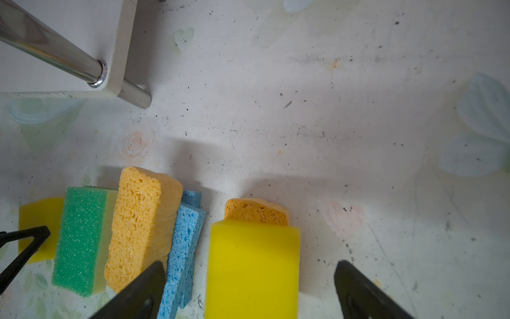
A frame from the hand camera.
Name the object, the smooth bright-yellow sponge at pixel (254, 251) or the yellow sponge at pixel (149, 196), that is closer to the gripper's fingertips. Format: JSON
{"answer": "smooth bright-yellow sponge"}

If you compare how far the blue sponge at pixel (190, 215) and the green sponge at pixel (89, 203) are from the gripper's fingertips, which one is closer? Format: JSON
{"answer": "blue sponge"}

